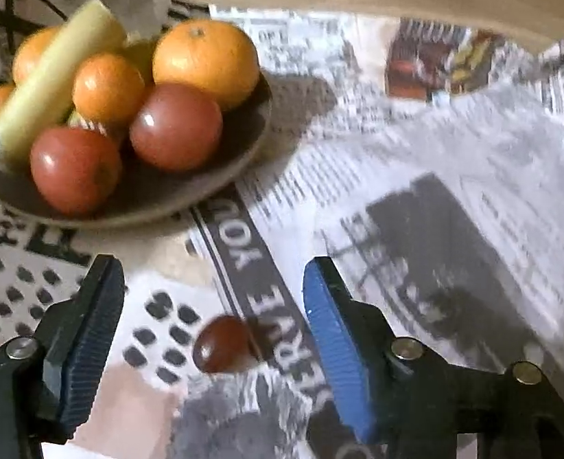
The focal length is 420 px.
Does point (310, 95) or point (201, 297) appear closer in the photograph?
point (201, 297)

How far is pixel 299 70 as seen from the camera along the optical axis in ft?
1.063

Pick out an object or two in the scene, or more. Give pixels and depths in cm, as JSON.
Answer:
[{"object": "pale yellow-green long fruit", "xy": [55, 83], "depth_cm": 19.9}, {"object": "dark plate", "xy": [223, 161], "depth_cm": 22.2}]

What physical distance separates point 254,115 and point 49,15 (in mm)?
216

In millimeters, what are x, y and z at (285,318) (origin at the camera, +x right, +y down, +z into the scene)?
(2, 40, 188)

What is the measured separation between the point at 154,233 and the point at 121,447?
0.355 feet

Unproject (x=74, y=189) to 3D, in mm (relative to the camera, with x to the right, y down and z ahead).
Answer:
(-93, -16, 175)

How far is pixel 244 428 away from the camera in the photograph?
0.498ft

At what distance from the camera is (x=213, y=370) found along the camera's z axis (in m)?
0.162

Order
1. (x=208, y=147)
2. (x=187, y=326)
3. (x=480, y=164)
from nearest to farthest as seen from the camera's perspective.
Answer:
(x=187, y=326) → (x=208, y=147) → (x=480, y=164)

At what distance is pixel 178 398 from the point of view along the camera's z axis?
0.158 m

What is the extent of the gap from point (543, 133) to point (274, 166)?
22.6cm

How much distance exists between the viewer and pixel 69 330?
0.080 meters

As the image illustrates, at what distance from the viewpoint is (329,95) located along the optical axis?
305mm

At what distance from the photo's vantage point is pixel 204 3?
0.341m

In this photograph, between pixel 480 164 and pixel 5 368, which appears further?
pixel 480 164

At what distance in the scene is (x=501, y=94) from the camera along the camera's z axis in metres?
0.319

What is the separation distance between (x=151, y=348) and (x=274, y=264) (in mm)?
70
